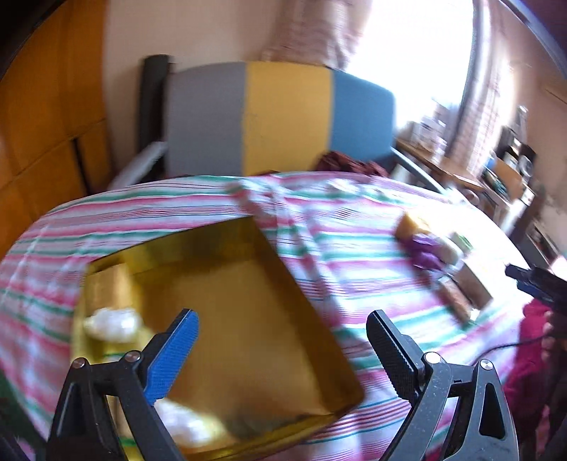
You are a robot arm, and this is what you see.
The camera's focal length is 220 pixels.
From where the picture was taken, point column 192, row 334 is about 10.1 centimetres away.
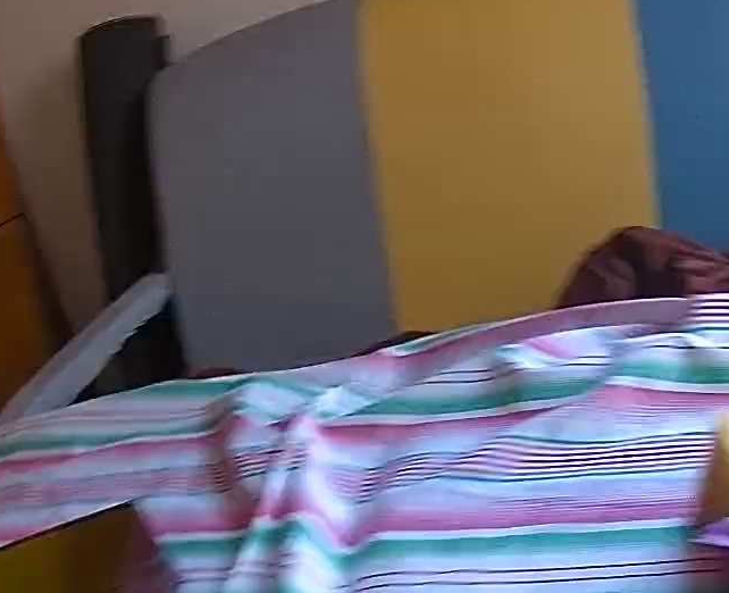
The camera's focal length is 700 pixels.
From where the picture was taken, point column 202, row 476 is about 46.5 centimetres away.
